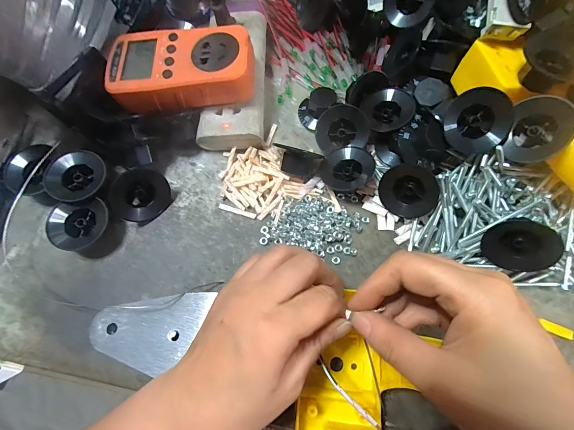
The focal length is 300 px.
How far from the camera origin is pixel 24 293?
247mm

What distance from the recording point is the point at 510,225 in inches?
8.92

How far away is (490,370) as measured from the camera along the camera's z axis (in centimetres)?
12.8

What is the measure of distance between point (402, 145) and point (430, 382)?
190 mm

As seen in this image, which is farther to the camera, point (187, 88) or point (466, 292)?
point (187, 88)

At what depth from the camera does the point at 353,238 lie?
27.0 cm

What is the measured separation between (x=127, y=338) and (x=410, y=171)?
0.872 feet

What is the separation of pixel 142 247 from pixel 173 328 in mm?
81

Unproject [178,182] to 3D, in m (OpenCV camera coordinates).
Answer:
(-0.105, -0.032, 0.287)

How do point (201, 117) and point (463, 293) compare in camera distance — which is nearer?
point (463, 293)

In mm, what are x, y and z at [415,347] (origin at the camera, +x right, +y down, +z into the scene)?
(65, 67, 150)

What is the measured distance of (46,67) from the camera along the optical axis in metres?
0.265

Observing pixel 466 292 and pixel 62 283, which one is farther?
pixel 62 283

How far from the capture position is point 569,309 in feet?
0.831

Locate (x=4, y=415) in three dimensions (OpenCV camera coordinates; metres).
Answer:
(-0.859, 0.608, 0.899)

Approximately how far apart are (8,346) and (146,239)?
0.132 meters

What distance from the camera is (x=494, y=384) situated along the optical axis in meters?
0.127

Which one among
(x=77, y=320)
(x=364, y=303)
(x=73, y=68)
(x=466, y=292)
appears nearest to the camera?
(x=466, y=292)

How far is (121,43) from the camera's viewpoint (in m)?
0.274

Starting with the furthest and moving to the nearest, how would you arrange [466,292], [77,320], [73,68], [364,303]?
1. [73,68]
2. [77,320]
3. [364,303]
4. [466,292]

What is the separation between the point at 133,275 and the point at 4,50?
0.203 meters

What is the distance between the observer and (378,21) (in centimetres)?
30.3

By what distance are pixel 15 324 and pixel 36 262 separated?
0.051m
